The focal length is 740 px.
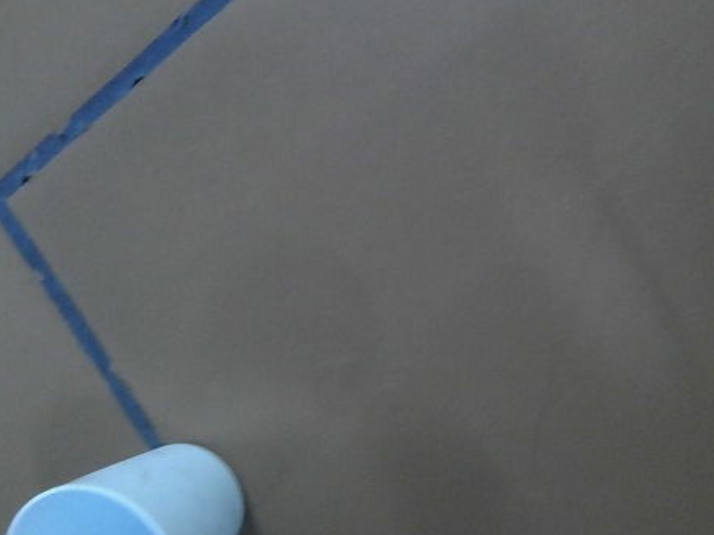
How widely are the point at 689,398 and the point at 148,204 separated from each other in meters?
0.247

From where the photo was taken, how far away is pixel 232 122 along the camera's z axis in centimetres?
32.9

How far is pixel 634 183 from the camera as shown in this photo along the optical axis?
0.290 m

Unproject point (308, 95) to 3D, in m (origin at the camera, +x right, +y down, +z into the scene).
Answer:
(-0.021, -0.074, 0.320)

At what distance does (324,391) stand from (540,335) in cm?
9.8

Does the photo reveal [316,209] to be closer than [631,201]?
No

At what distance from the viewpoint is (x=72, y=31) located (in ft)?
1.130

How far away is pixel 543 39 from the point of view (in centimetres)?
29.4

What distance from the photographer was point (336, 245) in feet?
1.059

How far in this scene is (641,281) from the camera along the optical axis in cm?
29.3

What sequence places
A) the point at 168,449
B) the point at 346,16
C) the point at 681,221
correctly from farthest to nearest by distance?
the point at 168,449
the point at 346,16
the point at 681,221

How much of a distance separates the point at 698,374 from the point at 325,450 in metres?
0.160

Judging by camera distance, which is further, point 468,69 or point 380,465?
point 380,465

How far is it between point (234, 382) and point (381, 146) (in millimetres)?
127

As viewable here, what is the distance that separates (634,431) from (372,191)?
0.146m

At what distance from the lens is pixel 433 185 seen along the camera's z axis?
0.310 metres

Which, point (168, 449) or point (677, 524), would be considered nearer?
point (677, 524)

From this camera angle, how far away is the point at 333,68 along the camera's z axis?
31.6cm

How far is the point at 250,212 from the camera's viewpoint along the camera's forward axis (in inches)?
13.04

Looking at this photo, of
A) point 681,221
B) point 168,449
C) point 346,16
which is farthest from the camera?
point 168,449

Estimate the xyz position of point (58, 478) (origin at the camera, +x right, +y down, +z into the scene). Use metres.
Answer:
(-0.151, 0.107, 0.370)

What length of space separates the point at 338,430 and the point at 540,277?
0.111 meters

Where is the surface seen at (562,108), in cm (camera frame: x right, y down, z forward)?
(8.1, -6.3, 29.5)
